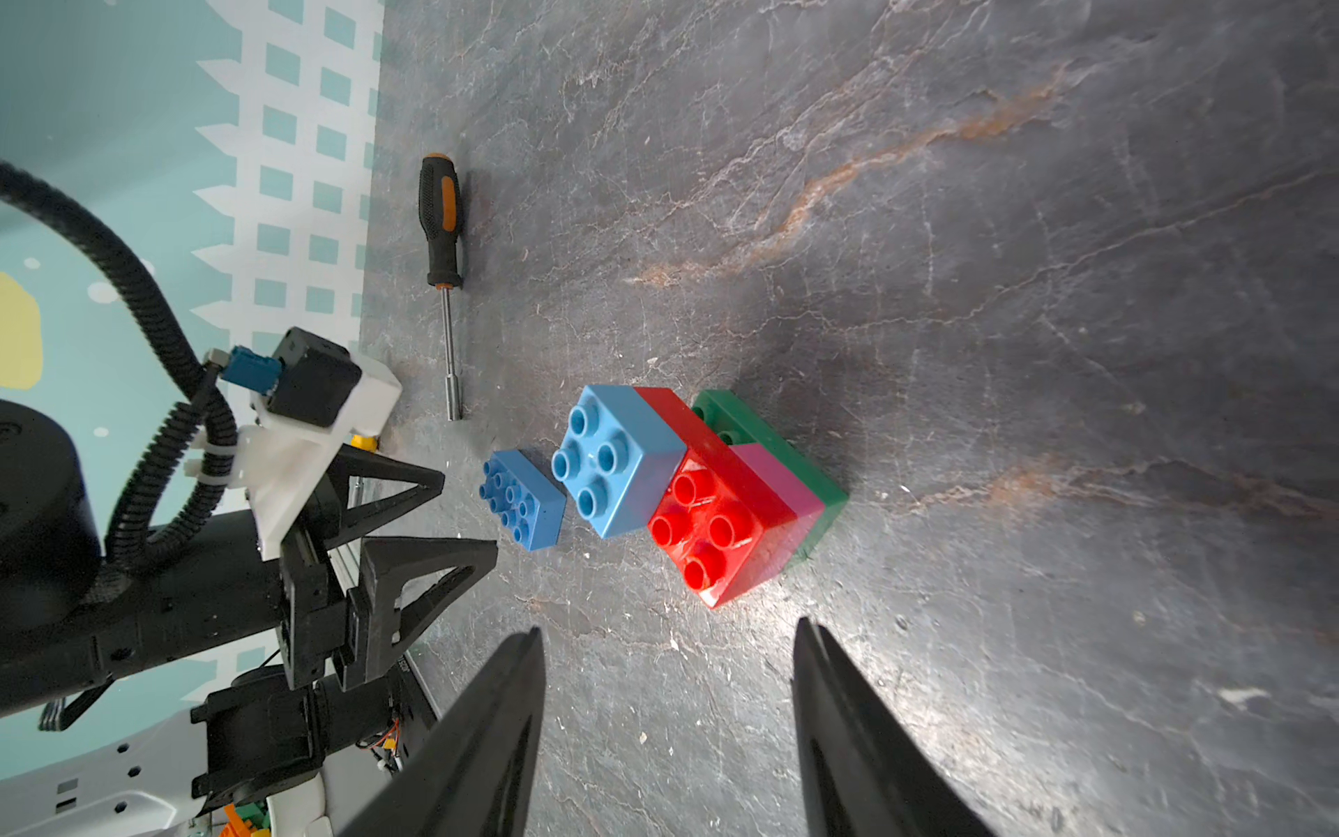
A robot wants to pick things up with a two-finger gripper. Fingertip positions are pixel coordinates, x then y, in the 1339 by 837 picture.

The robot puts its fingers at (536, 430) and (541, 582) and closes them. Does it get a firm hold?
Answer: Yes

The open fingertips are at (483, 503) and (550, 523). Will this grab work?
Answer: No

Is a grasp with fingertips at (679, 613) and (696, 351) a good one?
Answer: Yes

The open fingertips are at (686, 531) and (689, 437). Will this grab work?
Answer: No

